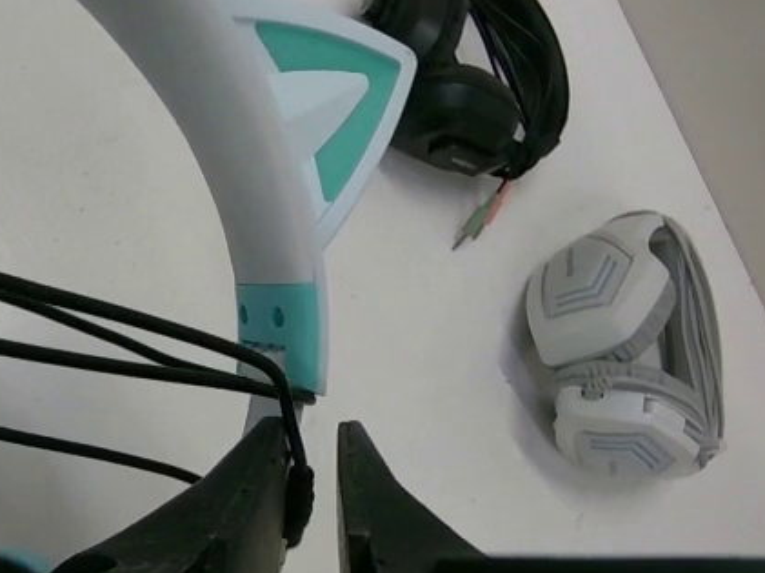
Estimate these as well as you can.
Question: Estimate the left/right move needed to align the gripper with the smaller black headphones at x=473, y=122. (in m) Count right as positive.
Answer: 0.085

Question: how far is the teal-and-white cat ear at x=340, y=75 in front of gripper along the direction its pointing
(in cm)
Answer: 5.4

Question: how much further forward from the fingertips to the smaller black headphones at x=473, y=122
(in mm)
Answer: 295

